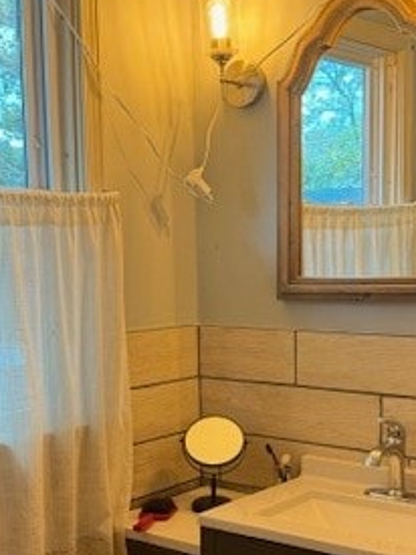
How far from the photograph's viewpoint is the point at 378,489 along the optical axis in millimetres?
2318

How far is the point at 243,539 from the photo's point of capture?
6.88 feet

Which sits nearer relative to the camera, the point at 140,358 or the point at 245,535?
the point at 245,535

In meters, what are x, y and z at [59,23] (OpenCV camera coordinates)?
(-0.37, -0.63, 2.40)

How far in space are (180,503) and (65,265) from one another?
799 millimetres

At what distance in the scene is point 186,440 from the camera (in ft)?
8.49

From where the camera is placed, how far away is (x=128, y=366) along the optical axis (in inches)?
97.8

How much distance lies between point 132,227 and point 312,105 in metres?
0.58

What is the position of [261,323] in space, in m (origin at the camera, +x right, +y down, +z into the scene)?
(0.15, 0.14, 2.62)

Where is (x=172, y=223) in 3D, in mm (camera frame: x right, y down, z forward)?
(-103, -154, 2707)

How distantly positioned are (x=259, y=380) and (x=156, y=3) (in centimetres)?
108

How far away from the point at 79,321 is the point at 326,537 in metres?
0.82

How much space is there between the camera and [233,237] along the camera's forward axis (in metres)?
2.68

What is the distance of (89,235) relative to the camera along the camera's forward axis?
234cm

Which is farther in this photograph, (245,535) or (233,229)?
(233,229)

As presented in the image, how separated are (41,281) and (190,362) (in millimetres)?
674

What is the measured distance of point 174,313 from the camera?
2701mm

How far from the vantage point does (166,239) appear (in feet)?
8.80

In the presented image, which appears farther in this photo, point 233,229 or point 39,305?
point 233,229

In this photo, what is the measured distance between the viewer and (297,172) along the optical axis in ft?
8.31

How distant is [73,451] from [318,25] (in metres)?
1.27
